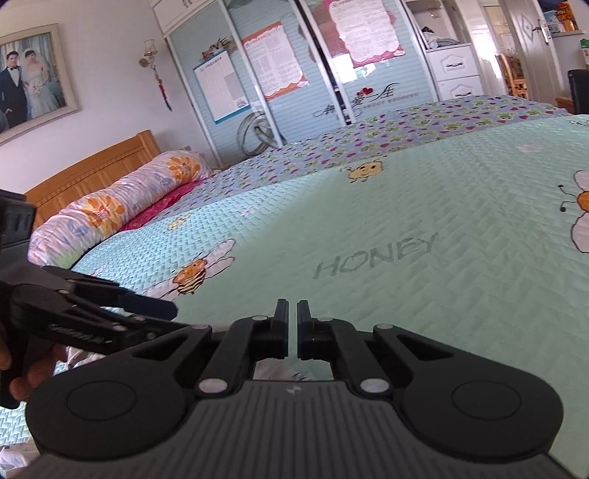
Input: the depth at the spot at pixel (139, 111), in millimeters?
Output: That's 1723 millimeters.
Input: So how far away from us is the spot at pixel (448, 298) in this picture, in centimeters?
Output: It's about 17.7 centimeters away.
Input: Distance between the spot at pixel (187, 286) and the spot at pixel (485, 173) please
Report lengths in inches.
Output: approx 17.9 inches
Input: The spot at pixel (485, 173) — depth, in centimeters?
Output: The camera is 31.2 centimeters from the spot at pixel (485, 173).
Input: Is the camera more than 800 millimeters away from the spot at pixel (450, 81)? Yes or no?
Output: yes
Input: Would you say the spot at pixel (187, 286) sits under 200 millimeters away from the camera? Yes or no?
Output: no
